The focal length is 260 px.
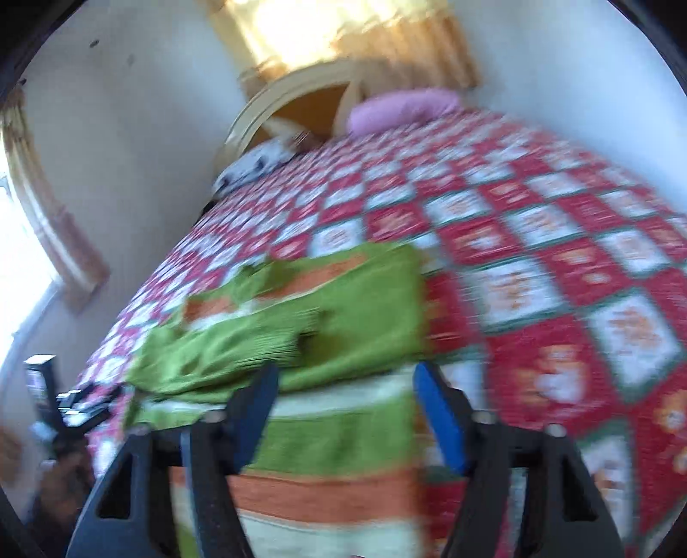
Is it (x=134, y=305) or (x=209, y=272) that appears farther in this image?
(x=134, y=305)

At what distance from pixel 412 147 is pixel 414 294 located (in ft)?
2.11

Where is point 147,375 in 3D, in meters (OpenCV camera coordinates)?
(-0.298, 0.119, 0.300)

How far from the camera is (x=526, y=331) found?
0.17 m

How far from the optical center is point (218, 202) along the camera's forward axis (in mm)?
1312

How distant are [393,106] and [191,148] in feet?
5.06

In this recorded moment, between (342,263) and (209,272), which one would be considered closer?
(342,263)

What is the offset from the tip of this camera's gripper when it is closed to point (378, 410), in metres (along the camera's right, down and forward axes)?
(0.021, 0.040, 0.037)

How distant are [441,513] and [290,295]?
0.28m

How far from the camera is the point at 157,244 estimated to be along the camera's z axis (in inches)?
63.17

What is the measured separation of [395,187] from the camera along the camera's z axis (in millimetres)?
476

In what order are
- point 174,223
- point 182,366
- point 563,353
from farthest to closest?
point 174,223 → point 182,366 → point 563,353

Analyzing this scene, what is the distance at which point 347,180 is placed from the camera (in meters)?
0.62

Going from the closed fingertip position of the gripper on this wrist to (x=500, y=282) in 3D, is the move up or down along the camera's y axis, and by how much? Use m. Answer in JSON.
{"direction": "up", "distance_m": 0.049}

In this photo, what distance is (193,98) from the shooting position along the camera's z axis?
1269mm

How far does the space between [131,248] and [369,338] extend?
1946 mm

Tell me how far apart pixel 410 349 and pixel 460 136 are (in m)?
0.76

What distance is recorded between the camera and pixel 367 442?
14.9cm

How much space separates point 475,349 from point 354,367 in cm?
9.4

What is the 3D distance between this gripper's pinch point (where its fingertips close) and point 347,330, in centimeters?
10.3

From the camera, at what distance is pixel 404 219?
1.230 ft

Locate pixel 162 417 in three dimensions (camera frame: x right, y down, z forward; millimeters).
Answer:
(-228, 151, 245)

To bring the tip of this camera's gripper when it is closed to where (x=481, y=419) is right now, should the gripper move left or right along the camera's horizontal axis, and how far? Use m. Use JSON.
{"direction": "right", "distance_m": 0.043}

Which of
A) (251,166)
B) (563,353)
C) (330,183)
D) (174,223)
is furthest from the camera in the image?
(174,223)

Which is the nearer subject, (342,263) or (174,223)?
(342,263)

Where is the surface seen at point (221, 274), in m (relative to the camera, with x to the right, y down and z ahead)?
(-0.246, -0.044, 0.483)

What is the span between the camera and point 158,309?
52.6cm
